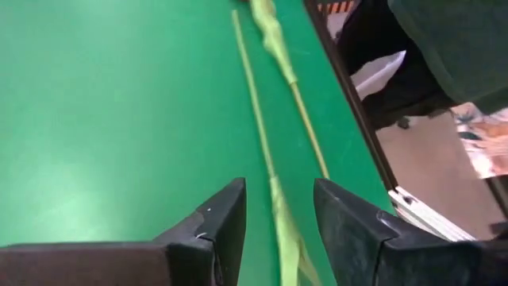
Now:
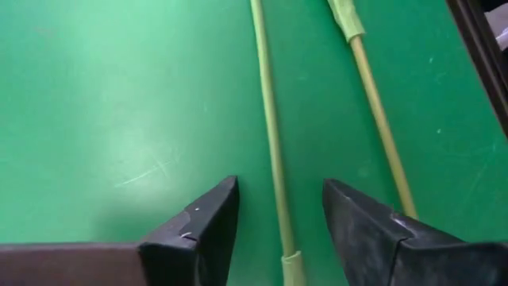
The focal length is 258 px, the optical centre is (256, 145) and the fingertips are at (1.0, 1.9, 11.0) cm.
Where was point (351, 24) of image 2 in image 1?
[291, 76]
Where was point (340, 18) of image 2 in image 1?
[285, 72]
